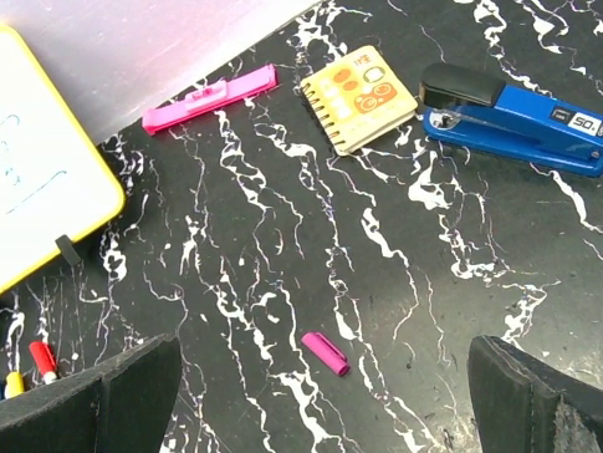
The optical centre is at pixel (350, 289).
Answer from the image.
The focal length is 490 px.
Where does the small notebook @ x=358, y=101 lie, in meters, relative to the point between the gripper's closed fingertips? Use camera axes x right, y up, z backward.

(0.016, 0.190, -0.302)

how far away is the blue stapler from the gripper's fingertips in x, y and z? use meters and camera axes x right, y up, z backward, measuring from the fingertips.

(0.104, 0.151, -0.217)

